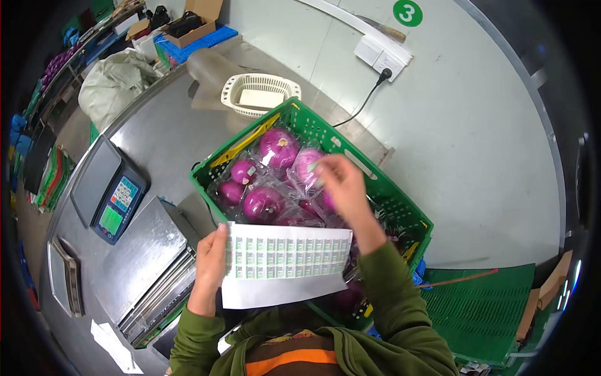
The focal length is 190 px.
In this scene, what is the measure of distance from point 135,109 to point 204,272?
3.036ft

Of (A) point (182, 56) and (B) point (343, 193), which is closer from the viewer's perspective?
(B) point (343, 193)

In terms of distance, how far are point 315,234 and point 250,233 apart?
5.23 inches

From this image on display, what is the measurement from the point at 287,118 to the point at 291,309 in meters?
0.609

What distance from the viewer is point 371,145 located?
85.3cm

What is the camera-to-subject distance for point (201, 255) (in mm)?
292

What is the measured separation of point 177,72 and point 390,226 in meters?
1.193

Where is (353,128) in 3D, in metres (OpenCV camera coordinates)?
(0.258, -0.252, 0.860)

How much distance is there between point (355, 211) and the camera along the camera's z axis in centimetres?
32.5

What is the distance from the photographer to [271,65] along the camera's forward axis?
0.860 m

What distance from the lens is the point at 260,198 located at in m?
0.490

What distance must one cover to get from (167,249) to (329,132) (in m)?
0.578

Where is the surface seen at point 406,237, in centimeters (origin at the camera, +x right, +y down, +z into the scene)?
(35.8, 18.6, 55.2)

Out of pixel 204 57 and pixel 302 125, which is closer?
pixel 302 125

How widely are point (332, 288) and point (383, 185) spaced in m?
0.333

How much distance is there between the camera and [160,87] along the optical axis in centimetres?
71.1

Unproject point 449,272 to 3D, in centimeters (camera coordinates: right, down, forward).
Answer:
(123.4, 74.4, 108.5)

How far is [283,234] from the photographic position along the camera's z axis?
0.366 m

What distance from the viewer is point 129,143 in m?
0.607

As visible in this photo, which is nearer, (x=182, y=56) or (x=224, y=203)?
(x=224, y=203)

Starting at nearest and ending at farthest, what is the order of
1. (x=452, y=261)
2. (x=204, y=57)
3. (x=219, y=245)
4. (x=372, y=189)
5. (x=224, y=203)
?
1. (x=219, y=245)
2. (x=224, y=203)
3. (x=372, y=189)
4. (x=204, y=57)
5. (x=452, y=261)

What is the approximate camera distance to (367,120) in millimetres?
818

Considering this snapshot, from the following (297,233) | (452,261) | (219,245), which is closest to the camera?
(219,245)
